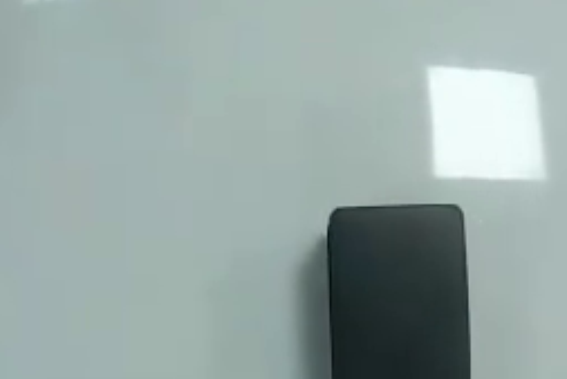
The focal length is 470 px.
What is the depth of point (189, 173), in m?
0.200
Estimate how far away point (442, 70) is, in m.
0.202
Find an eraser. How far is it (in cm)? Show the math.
Location: (402, 359)
Opposite edges: (332, 361), (469, 357)
Size in pixels = √((469 - 332)² + (361 - 357)²) = 137 px
Actual size ≈ 4.6 cm
Depth = focal length · actual size / size in pixels = 470 · 4.6 / 137 = 15.8 cm
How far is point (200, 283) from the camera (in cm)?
19.6
